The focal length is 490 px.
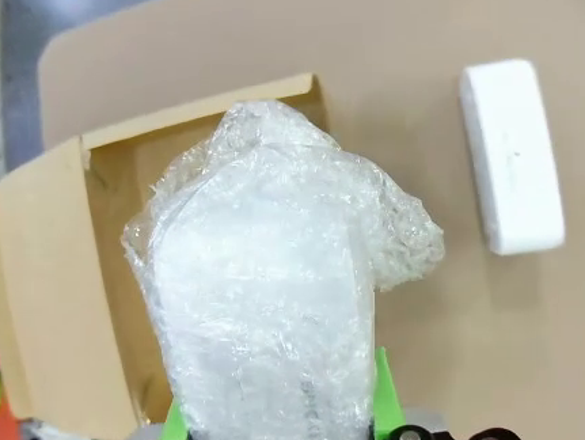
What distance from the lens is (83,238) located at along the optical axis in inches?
13.88

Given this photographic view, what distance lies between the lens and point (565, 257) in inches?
14.72

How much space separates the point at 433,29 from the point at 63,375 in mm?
430

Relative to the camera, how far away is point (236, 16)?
0.416 m

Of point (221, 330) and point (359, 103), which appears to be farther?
point (359, 103)

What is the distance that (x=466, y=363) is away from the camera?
15.36 inches

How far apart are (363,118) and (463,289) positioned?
164mm

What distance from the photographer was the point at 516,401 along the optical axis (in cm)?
38.3

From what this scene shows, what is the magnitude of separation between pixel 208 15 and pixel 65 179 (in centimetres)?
19.5

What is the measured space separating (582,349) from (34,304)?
48.8 centimetres

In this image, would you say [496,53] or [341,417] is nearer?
[341,417]

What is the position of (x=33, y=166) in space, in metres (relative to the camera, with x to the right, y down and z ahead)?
(-0.222, -0.048, 0.383)

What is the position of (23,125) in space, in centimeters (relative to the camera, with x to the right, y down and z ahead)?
(-89.3, -32.5, 146.3)

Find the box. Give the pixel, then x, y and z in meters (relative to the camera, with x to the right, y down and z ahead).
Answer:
(45, 306), at (-0.211, 0.072, 0.382)

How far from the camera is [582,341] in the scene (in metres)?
0.372

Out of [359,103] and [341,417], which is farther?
[359,103]

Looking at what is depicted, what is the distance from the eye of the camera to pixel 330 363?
0.374 ft

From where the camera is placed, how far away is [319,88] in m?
0.323
